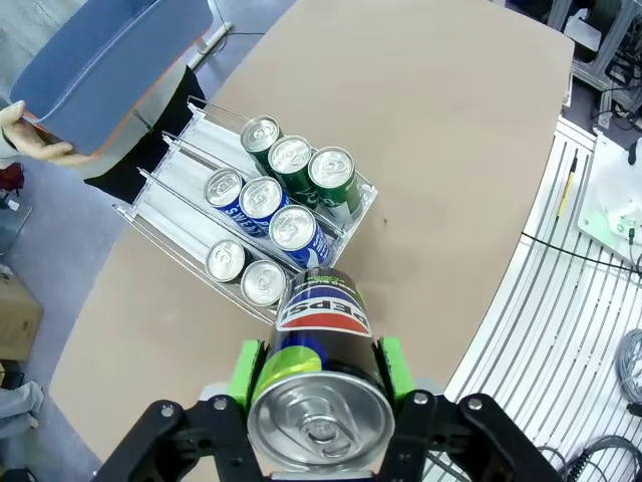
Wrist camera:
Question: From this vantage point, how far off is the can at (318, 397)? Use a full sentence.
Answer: Measured from the camera, the can at (318, 397) is 10.6 centimeters away.

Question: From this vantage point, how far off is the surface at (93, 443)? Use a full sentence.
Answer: Measured from the camera, the surface at (93, 443) is 50.5 centimeters away.

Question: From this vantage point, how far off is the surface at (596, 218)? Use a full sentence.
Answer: Measured from the camera, the surface at (596, 218) is 56.0 centimeters away.

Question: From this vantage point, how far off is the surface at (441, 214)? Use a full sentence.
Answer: Measured from the camera, the surface at (441, 214) is 50.4 centimeters away.

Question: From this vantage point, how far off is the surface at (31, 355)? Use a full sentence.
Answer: Measured from the camera, the surface at (31, 355) is 157.4 centimeters away.

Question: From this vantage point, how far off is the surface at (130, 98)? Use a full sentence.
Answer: Measured from the camera, the surface at (130, 98) is 38.0 centimeters away.

